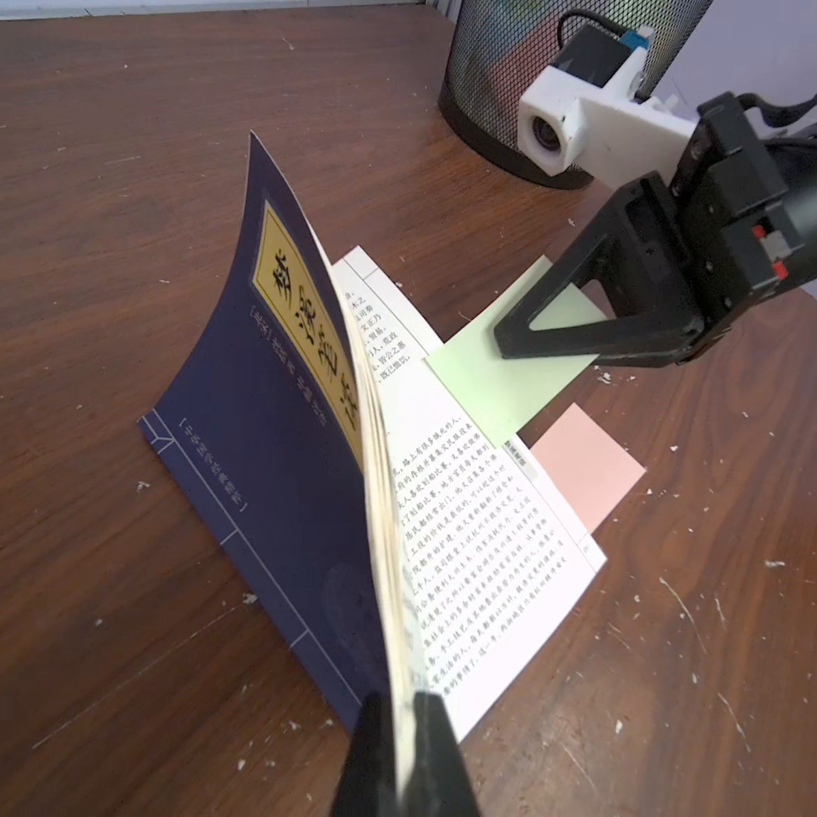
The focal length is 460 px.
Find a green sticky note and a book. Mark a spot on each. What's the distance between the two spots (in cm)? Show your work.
Green sticky note: at (500, 389), depth ≈ 21.7 cm
Book: at (463, 580), depth ≈ 19.8 cm
Difference across the image ≈ 8.1 cm
Depth difference = 21.7 - 19.8 = 1.9 cm
Total distance = sqrt(difference across the image^2 + depth difference^2) = sqrt(8.1^2 + 1.9^2) = 8.3 cm
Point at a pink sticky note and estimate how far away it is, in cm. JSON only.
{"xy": [595, 472], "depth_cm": 27.3}
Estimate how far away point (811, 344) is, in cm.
44.2
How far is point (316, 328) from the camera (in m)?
0.134
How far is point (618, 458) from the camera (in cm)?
28.5
